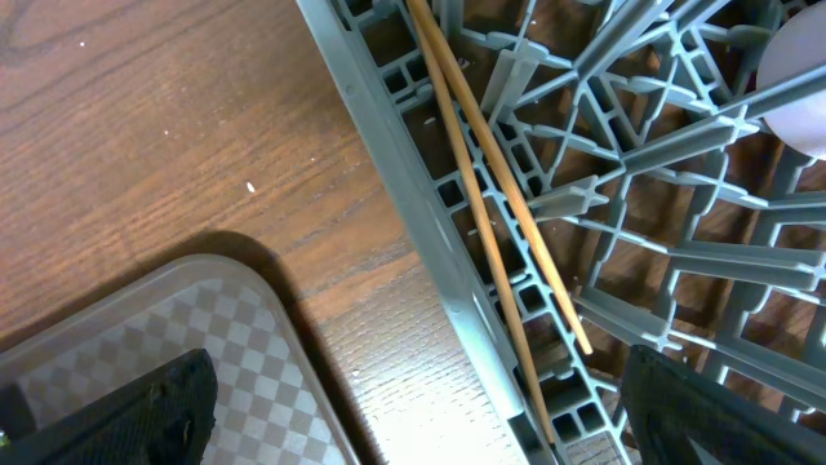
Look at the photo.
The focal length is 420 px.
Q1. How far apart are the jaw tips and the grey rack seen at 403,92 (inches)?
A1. 6.2 inches.

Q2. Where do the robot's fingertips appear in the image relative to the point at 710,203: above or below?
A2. Below.

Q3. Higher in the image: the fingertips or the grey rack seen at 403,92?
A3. The grey rack seen at 403,92.

